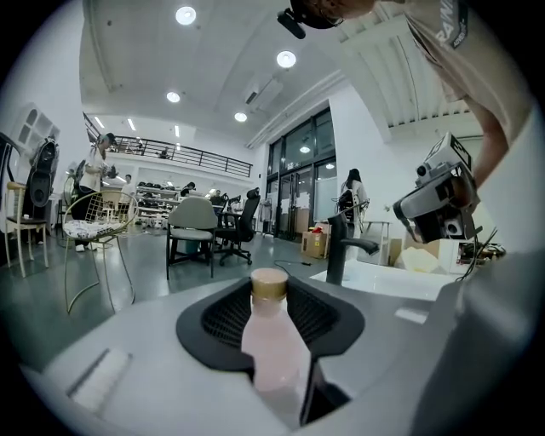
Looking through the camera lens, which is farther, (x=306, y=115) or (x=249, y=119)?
(x=249, y=119)

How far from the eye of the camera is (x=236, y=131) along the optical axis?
218.83 inches

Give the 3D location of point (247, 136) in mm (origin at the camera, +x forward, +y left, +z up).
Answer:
(5988, 1211, 4149)

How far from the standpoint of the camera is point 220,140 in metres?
5.406

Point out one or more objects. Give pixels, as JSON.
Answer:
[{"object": "bottle", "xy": [275, 352]}]

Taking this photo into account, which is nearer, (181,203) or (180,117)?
(181,203)

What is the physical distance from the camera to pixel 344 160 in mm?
2650

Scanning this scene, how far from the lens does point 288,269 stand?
5.662 feet

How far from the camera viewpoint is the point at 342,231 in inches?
10.75

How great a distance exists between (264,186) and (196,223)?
4.807 metres

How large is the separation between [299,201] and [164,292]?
4125mm

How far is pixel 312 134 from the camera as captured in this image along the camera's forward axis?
12.882 feet

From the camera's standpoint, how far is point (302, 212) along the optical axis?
4.143 m

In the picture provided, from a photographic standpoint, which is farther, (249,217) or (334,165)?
(334,165)

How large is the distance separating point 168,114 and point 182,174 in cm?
308.3

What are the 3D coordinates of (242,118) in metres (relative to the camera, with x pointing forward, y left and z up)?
(4.493, 1.174, 4.040)

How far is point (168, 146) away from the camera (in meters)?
4.188

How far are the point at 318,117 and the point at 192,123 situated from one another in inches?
208.52
